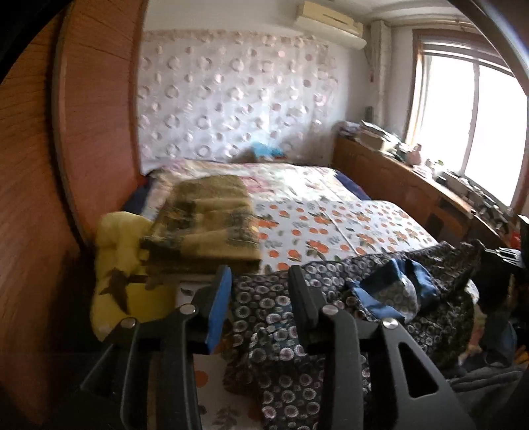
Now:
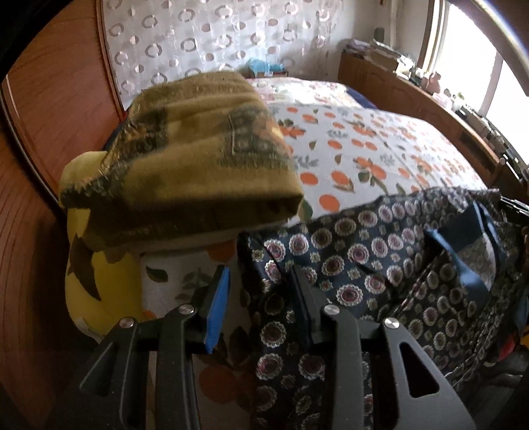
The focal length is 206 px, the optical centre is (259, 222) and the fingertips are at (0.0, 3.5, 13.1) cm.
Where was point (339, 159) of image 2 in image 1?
[296, 242]
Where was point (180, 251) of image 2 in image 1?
[201, 282]
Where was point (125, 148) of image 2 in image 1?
[170, 223]
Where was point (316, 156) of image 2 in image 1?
[281, 241]
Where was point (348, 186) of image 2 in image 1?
[297, 258]
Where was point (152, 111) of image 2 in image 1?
[185, 202]
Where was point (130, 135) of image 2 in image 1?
[172, 215]
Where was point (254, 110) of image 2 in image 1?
[245, 213]
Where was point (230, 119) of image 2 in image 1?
[232, 217]
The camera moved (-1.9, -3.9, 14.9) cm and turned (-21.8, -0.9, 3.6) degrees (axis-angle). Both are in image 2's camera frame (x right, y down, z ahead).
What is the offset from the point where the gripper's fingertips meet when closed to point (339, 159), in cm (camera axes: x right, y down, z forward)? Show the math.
Same point in image 1: (296, 242)
Lens distortion: too large to triangulate
Depth ≈ 21.4 cm
Right of the camera ≈ 9.1 cm
Down from the camera ≈ -7.2 cm
Offset = (right, down, depth) − fingertips = (9.1, -7.2, 21.4) − (0.0, 3.5, 13.1) = (9.1, -10.7, 8.3) cm
Is that point where the fingertips would close? no
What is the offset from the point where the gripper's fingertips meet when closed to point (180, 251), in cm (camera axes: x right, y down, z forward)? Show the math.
Same point in image 1: (201, 282)
Lens distortion: too large to triangulate
Depth ≈ 14.5 cm
Right of the camera ≈ -6.0 cm
Down from the camera ≈ 2.1 cm
Offset = (right, down, depth) − fingertips = (-6.0, 2.1, 14.5) − (0.0, 3.5, 13.1) = (-6.0, -1.4, 1.4) cm
Is that point where the fingertips would close? no
